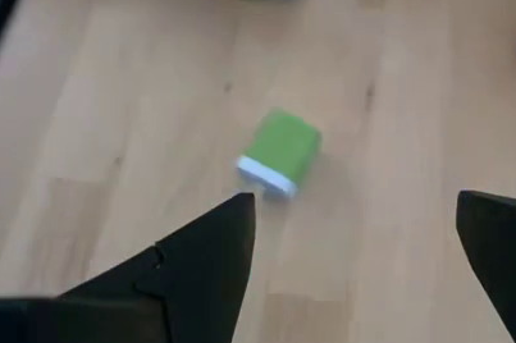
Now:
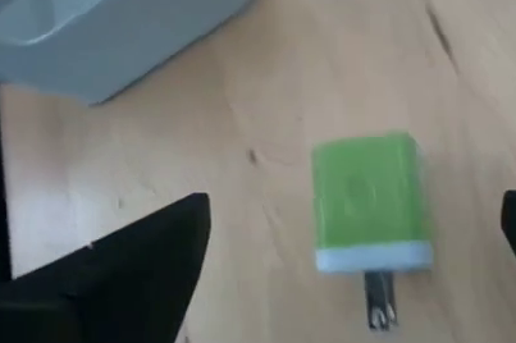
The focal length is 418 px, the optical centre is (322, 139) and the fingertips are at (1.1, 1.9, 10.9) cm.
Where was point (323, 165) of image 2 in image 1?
[274, 119]
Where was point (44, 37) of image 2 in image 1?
out of view
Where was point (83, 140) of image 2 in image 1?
out of view
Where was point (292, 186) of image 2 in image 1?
[242, 116]
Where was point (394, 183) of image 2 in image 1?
[300, 151]
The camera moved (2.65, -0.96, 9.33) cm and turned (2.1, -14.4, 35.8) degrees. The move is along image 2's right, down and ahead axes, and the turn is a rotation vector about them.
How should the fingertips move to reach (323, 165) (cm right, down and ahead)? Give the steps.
Match in image 1: (274, 119)
Lens distortion: small
Corrected for the turn = (274, 119) rotated by (-2.1, 14.4, -35.8) degrees = (375, 133)
Parallax in x = 375 - 323 = 52 px
Pixels from centre = 375 - 322 = 53 px
Depth = (focal length × move right - pixels from centre × move ahead) / parallax = (418 × 2.65 - 53 × 9.33) / 52 = (1107.7 - 494.49) / 52 = 613.21 / 52 = 11.8 cm
Right of the camera = (x - centre x) × depth / focal length = (323 - 322) × 11.8 / 418 = 0.0 cm
Down from the camera = (y - centre y) × depth / focal length = (165 - 139) × 11.8 / 418 = 0.7 cm
Offset = (right, down, depth) - fingertips = (0.0, 0.7, 11.8) - (1.1, 1.9, 10.9) = (-1.1, -1.2, 0.9) cm
If I closed now, would that point be between the fingertips? maybe
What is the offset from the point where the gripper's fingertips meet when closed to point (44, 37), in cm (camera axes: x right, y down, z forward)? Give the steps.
Match in image 1: out of view, so can't triangulate
Estimated depth ≈ 15.4 cm
Right of the camera ≈ -10.4 cm
Down from the camera ≈ -3.8 cm
Offset = (right, down, depth) - fingertips = (-10.4, -3.8, 15.4) - (1.1, 1.9, 10.9) = (-11.5, -5.7, 4.5) cm
If I closed now, would that point be between the fingertips? no
